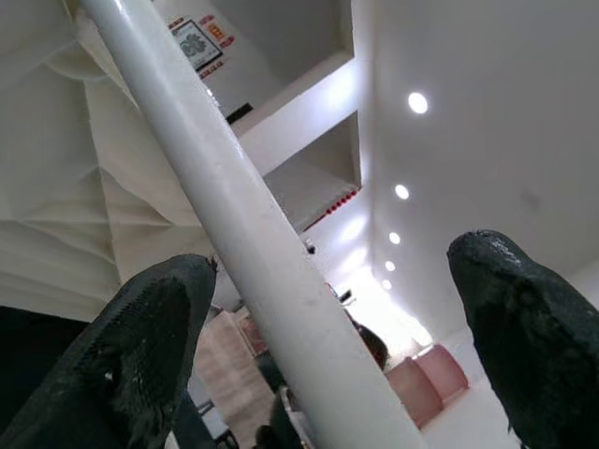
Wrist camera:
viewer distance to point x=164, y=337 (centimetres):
7.3
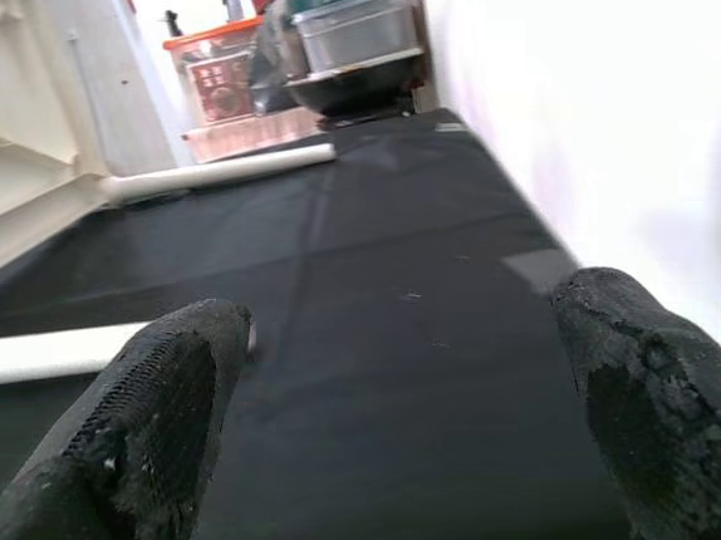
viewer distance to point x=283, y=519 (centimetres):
22.3
